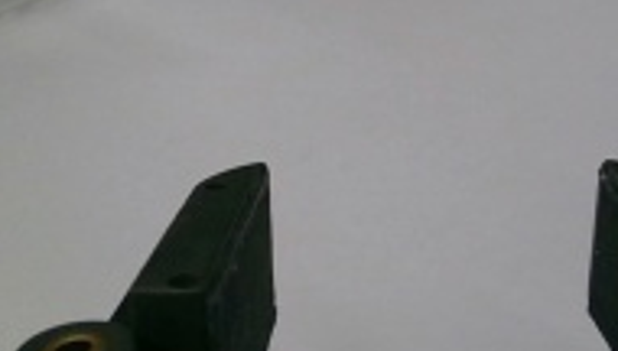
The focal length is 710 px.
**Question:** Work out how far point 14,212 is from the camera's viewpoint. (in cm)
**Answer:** 29 centimeters

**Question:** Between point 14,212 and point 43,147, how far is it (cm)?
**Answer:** 4 centimeters

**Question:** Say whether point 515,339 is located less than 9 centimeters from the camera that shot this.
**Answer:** nope

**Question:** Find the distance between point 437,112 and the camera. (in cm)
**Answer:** 29 centimeters

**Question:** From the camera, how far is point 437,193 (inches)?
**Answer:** 10 inches

